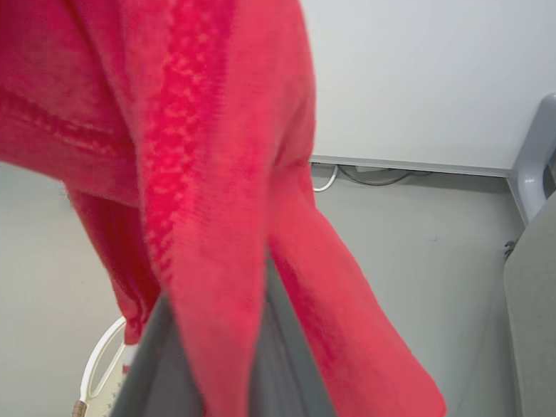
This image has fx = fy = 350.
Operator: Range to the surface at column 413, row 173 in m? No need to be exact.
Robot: 0.82 m.
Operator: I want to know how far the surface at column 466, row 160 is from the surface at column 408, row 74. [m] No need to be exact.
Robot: 0.21 m.
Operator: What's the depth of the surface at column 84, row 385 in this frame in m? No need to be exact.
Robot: 0.37 m.
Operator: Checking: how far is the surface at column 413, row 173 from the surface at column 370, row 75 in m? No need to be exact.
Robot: 0.29 m.
